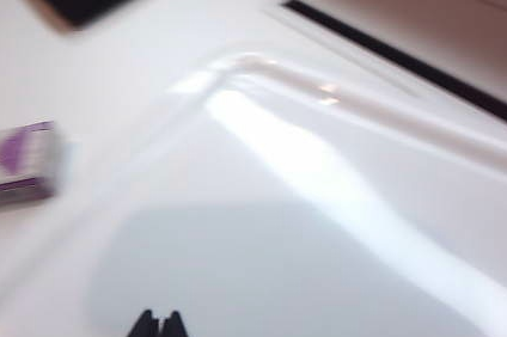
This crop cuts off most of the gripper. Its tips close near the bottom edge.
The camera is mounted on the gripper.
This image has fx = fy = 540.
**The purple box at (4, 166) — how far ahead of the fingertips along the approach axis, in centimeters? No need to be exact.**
about 23 centimeters

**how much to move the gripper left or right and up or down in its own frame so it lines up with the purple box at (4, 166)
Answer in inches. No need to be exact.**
left by 5 inches and down by 5 inches

